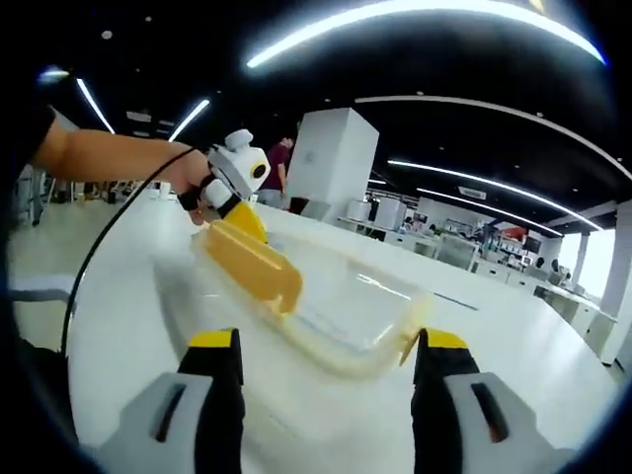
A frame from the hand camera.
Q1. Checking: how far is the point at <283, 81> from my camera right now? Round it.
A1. 9 ft

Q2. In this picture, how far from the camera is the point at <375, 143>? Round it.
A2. 12 ft

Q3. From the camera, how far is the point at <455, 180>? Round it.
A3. 15 ft

